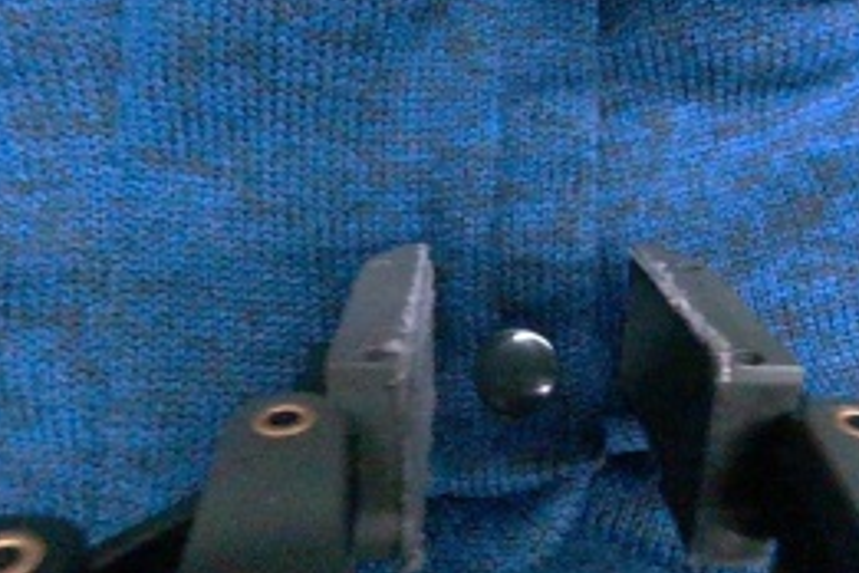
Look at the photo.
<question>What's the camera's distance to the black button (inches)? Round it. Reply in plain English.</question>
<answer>From where the picture was taken, the black button is about 4 inches away.</answer>
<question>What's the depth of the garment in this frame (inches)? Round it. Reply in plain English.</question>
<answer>The estimated depth of the garment from the camera is 4 inches.</answer>
